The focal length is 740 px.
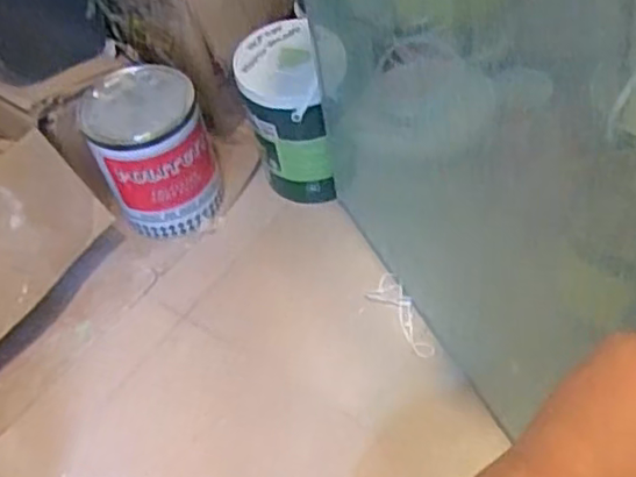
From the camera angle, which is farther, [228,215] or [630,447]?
[228,215]

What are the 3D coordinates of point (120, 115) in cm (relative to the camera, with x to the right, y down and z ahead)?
(-28.4, -17.7, 107.8)

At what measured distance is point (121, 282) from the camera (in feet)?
3.61

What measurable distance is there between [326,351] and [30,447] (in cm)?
39.7

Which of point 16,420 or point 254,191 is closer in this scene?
point 16,420

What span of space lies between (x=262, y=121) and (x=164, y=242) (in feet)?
0.81

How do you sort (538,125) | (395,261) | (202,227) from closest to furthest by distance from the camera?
1. (538,125)
2. (395,261)
3. (202,227)

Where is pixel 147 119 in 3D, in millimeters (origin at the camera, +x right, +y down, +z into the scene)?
(-242, -169, 1060)

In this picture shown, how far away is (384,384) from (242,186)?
42.0cm

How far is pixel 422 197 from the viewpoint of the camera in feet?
3.37

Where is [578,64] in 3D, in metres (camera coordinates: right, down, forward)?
(0.354, -0.236, 0.983)

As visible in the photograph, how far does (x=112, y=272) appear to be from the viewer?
110.8 cm

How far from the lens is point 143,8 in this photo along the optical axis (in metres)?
1.07

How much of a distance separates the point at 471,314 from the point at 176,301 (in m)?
0.42

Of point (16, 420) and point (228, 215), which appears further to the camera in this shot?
point (228, 215)

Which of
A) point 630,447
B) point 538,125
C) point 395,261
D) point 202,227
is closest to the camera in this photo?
point 630,447

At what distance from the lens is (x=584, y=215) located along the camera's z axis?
35.43 inches

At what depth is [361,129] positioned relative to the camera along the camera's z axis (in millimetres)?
1066

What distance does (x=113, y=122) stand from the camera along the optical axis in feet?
3.52

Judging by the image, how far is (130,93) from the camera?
108.1 cm

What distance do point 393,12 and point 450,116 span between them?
6.95 inches

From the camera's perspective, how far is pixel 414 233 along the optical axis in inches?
40.66

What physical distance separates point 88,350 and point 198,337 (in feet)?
0.50
